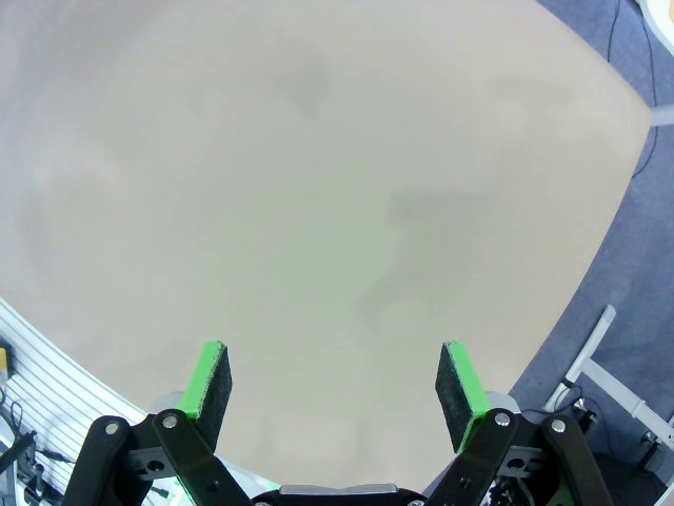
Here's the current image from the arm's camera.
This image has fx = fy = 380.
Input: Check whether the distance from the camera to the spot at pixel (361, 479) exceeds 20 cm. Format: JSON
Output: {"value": true}
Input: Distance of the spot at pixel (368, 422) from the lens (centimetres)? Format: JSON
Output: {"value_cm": 38.2}
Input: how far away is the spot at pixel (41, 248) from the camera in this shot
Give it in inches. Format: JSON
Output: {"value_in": 13.7}
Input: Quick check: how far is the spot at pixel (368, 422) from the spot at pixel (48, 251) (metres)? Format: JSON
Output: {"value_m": 0.413}
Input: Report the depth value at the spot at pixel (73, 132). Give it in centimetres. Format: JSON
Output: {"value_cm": 32.6}
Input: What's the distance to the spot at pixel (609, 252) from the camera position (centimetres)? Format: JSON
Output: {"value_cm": 126.7}
